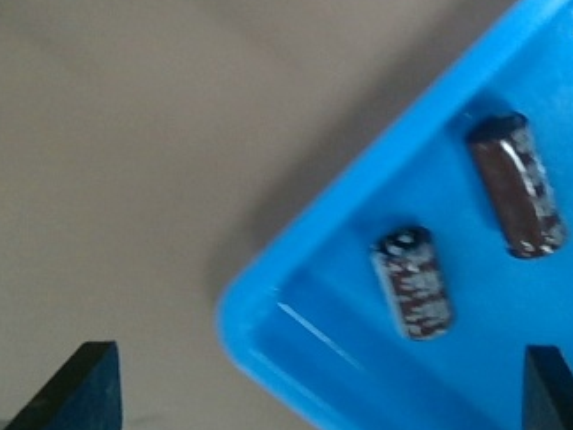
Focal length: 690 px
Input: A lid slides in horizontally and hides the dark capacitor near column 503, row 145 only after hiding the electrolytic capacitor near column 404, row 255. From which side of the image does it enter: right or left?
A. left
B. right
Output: A
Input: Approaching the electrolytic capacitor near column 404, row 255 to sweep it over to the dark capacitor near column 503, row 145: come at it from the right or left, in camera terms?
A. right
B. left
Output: B
